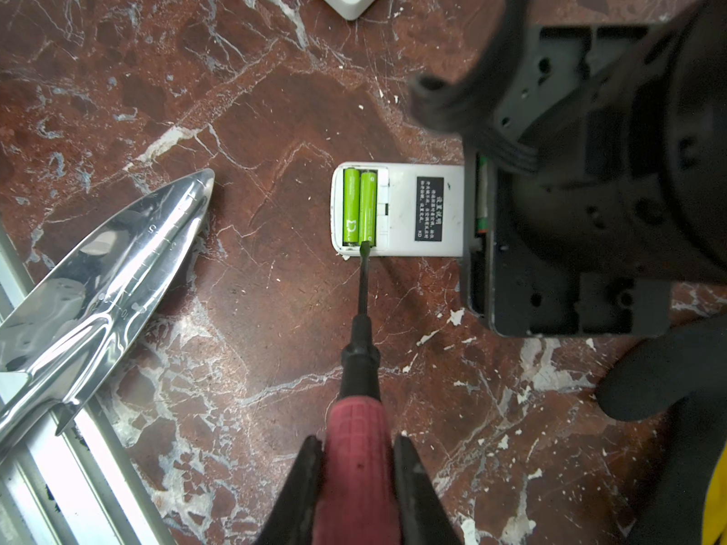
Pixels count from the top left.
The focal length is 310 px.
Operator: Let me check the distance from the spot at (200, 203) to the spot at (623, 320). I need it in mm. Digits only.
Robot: 216
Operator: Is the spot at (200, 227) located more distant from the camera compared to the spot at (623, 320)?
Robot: yep
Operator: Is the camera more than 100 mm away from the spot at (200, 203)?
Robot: yep
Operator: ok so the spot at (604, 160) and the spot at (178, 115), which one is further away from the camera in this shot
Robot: spot at (178, 115)
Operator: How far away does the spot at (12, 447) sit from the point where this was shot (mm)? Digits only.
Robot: 169
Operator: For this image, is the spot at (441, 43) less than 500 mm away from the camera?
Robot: yep
